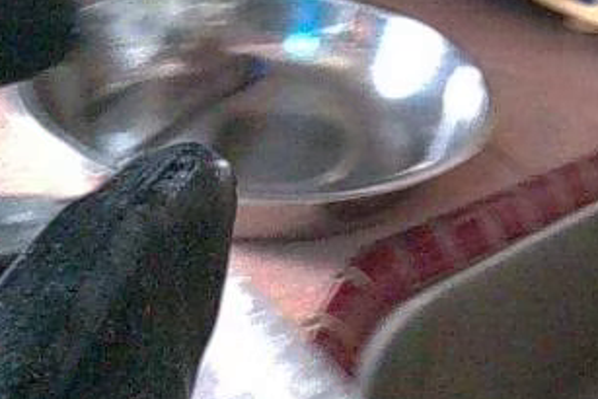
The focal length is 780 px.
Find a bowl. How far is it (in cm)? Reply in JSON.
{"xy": [337, 104], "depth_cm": 31.4}
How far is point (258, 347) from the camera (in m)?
0.165
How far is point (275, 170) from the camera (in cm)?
27.4
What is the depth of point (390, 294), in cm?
23.8
